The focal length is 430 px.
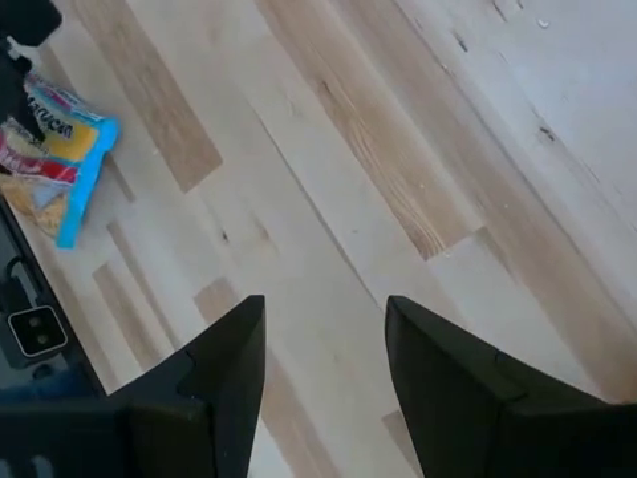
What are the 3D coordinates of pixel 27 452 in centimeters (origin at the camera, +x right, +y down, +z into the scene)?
(-2.4, 1.7, 3.3)

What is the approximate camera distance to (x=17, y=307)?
0.376 m

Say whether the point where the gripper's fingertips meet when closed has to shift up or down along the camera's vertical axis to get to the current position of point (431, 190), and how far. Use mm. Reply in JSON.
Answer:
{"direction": "up", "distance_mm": 51}

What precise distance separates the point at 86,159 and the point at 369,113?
0.770 feet

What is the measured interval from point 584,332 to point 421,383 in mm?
234

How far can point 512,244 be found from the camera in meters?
0.277

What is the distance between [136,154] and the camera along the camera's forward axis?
0.363m

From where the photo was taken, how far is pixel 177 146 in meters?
0.349

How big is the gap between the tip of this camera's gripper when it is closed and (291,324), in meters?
0.226

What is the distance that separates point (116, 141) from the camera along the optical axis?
0.369 meters

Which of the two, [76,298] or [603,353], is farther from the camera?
[76,298]

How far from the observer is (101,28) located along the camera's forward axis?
0.365 m

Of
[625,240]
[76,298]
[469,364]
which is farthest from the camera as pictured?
[76,298]

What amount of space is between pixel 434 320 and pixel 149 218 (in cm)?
32.4

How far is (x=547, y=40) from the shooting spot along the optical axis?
26.2 centimetres

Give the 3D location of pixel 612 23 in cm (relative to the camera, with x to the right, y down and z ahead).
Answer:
(16.4, -12.1, 25.1)

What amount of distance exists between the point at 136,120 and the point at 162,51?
62 millimetres

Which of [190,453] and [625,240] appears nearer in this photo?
[190,453]

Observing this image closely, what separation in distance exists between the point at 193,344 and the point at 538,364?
0.868ft

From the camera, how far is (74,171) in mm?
347

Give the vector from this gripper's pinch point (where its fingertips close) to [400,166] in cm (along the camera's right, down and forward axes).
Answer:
(5.1, -6.8, 18.5)

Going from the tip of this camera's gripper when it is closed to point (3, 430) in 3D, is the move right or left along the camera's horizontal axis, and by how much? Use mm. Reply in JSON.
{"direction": "left", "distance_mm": 29}

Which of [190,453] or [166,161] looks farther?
[166,161]

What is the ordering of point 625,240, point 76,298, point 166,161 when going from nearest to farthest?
point 625,240 < point 166,161 < point 76,298

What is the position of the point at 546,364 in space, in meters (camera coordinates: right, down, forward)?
(0.142, 0.079, 0.276)

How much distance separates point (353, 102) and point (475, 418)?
26.5 cm

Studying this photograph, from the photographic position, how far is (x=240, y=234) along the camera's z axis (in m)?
0.337
